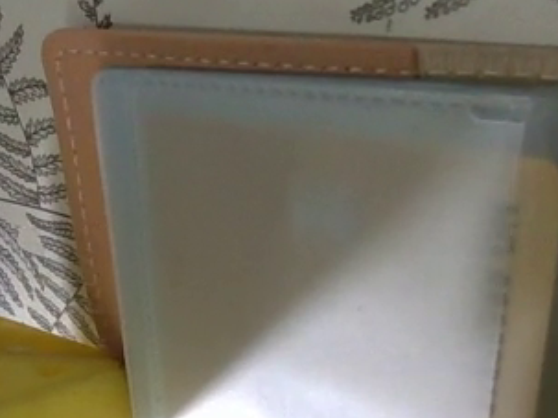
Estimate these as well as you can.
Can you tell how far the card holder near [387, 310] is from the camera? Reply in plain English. The card holder near [387, 310] lies at roughly 8.5 centimetres from the camera.
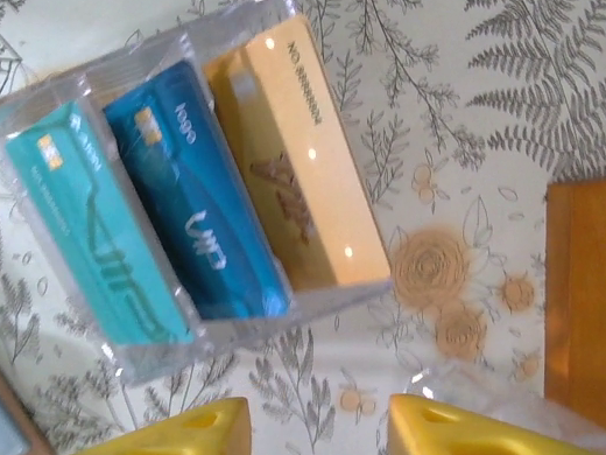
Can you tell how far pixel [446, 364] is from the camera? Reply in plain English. Pixel [446, 364] lies at roughly 23.6 centimetres from the camera.
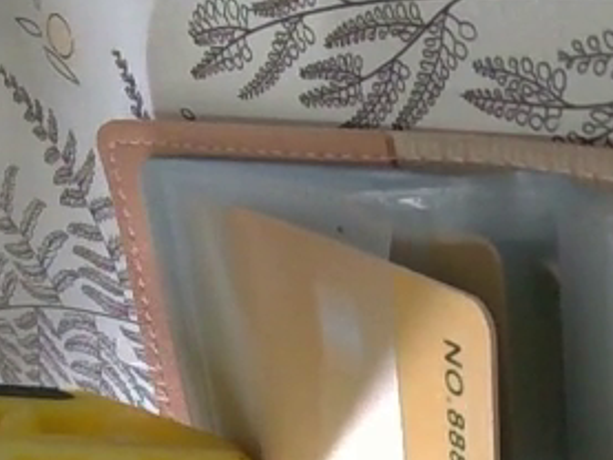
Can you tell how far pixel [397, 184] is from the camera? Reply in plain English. Pixel [397, 184] lies at roughly 10.1 centimetres from the camera.
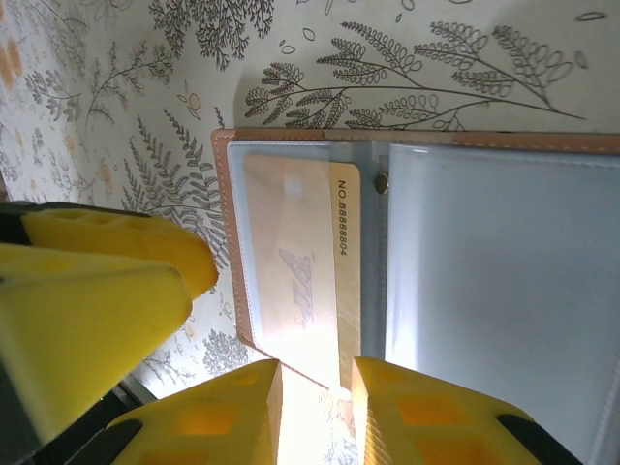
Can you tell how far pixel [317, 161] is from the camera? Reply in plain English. Pixel [317, 161] lies at roughly 12.0 centimetres from the camera.
